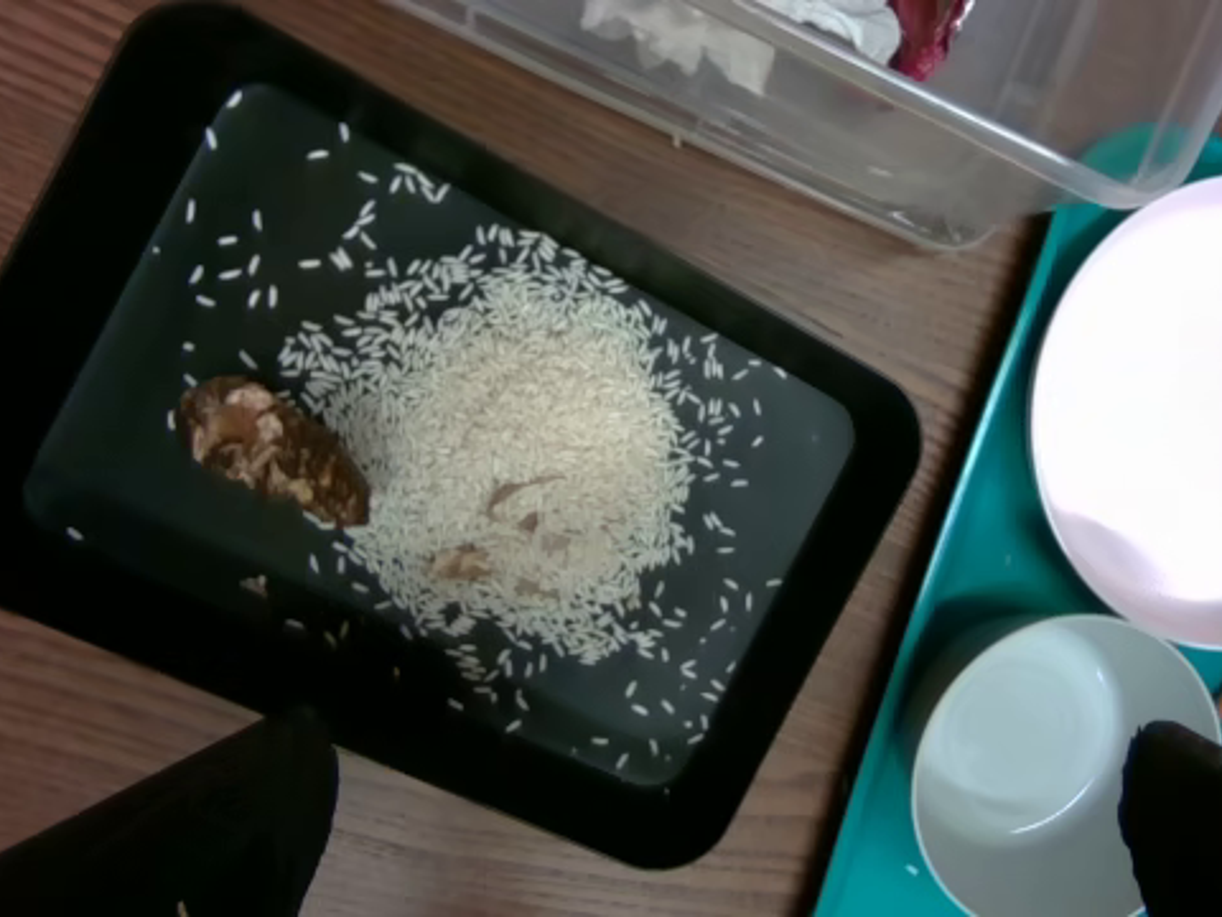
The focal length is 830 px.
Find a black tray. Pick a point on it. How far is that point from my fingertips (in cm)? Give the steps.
Where the fingertips would meet: pixel (725, 753), depth ~ 9.5 cm
Black tray: pixel (72, 357), depth ~ 26.3 cm
Ahead = object depth - fingertip depth = 26.3 - 9.5 = 16.8 cm
Right of the fingertips ~ -21.2 cm
Down from the fingertips ~ -6.7 cm
Straight-line distance = sqrt(ahead**2 + right**2 + down**2) = sqrt(16.8**2 + (-21.2)**2 + (-6.7)**2) = 27.9 cm
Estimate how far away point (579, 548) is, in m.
0.299
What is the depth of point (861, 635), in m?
0.326
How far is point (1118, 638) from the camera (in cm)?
32.0
